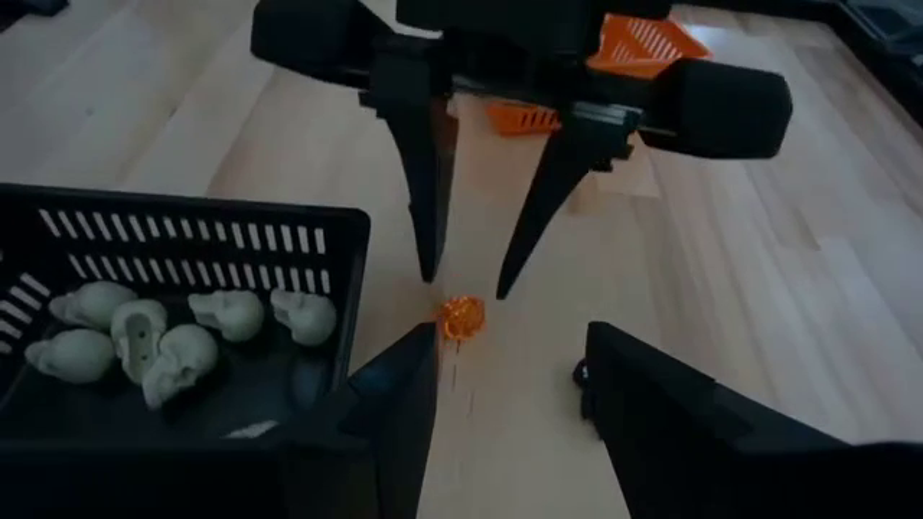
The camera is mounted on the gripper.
What's the grasp width for the pale skull located at (188,359)?
19 millimetres
From where the camera stands, is the pale skull located at (188,359) or the orange bin located at (642,43) closer?
the pale skull
